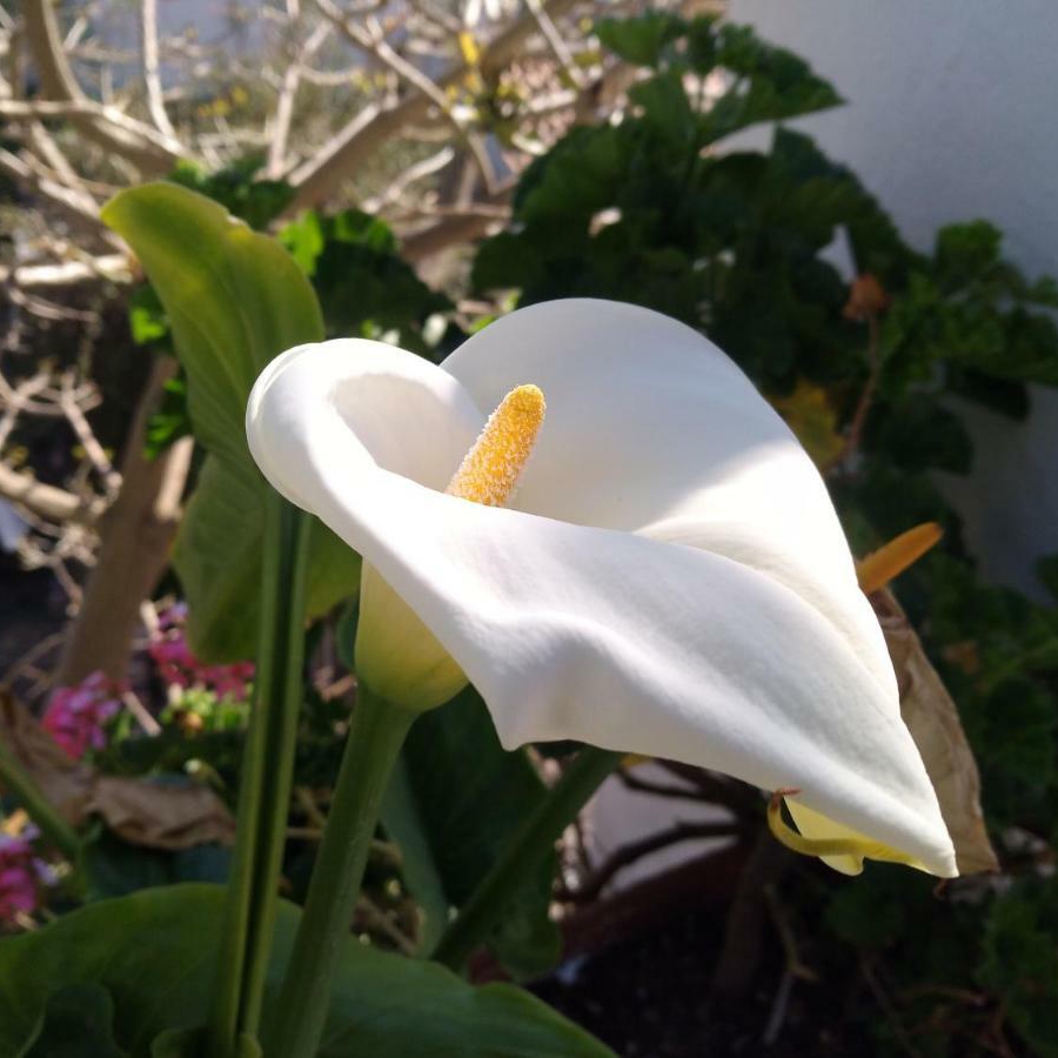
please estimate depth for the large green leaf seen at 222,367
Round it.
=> Around 38 cm.
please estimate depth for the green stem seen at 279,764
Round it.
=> Around 35 cm.
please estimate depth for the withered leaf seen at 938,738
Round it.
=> Around 35 cm.
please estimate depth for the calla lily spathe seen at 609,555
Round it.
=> Around 24 cm.
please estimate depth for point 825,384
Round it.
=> Around 57 cm.
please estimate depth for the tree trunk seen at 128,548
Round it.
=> Around 84 cm.
